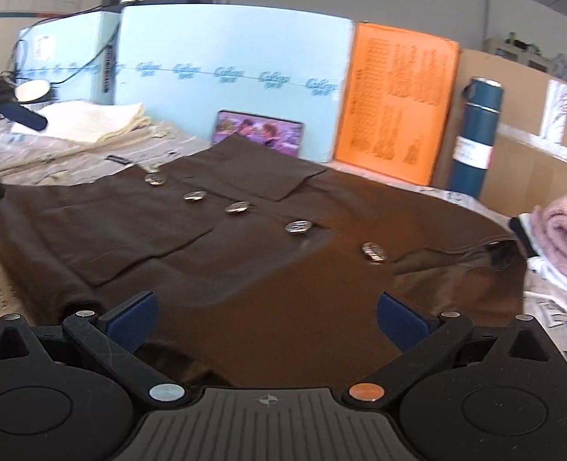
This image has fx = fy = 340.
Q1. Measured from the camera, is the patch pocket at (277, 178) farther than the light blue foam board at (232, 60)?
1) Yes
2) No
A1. 2

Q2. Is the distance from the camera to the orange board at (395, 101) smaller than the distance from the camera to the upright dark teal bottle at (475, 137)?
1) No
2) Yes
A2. 1

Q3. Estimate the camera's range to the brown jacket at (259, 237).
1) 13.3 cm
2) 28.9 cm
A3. 2

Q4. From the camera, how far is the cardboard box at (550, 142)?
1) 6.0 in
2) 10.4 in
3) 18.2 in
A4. 3

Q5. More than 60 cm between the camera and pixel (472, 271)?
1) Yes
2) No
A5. 2

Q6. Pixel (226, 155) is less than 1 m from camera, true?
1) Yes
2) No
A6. 1

